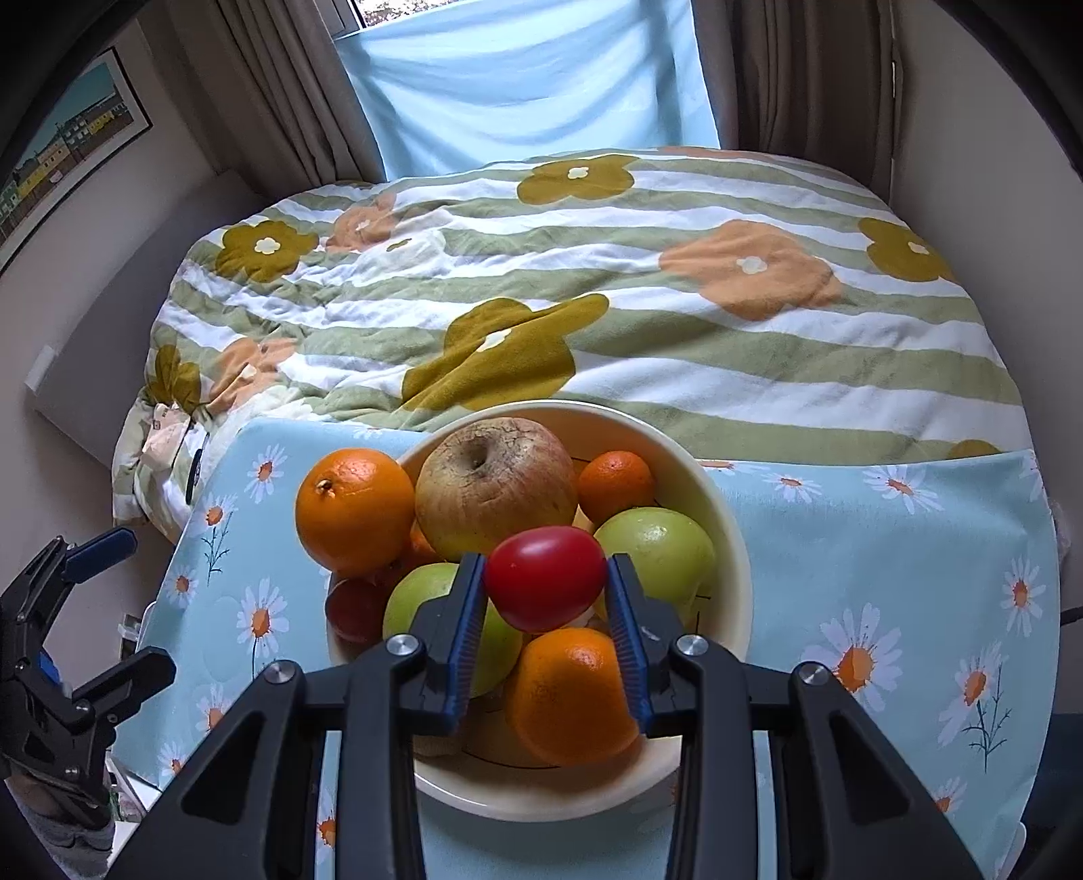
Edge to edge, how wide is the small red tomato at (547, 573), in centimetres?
3.4
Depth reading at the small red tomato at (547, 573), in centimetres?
10.7
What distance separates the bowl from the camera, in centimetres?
14.5
